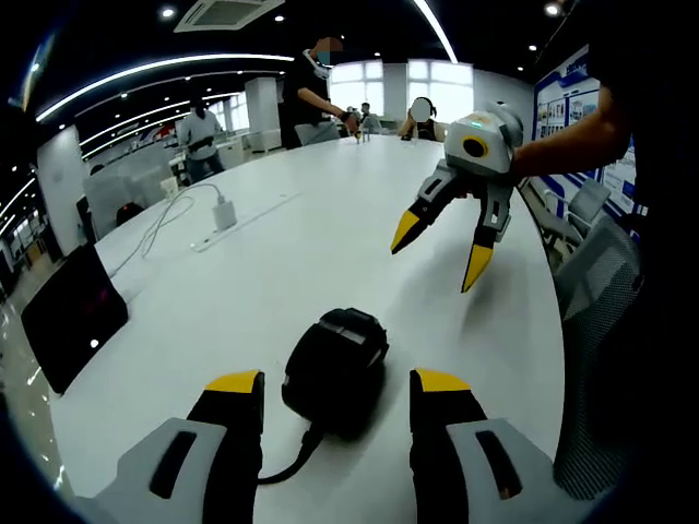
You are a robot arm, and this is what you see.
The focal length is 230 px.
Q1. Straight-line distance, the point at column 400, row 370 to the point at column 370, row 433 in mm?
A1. 68mm

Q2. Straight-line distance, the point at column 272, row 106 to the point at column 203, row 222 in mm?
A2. 6854mm

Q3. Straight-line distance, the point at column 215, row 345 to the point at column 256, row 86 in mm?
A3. 7153mm

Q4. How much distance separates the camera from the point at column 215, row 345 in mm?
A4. 220mm

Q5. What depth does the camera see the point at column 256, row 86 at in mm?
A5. 4647mm

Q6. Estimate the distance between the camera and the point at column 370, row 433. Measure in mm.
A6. 154mm

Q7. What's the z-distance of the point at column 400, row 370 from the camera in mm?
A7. 200mm

